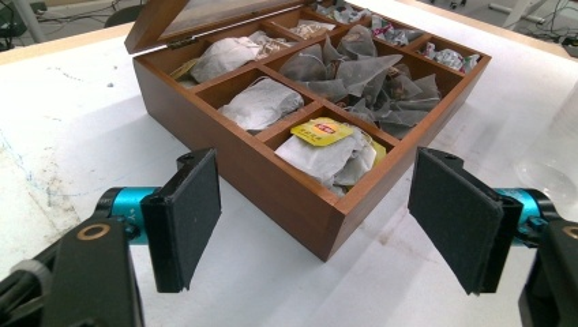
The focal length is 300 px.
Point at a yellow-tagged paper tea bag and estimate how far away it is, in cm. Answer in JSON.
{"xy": [322, 131], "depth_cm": 17.8}
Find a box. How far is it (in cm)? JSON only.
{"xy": [318, 215], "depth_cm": 15.2}
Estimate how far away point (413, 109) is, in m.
0.232
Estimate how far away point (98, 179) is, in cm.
20.1
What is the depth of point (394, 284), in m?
0.170
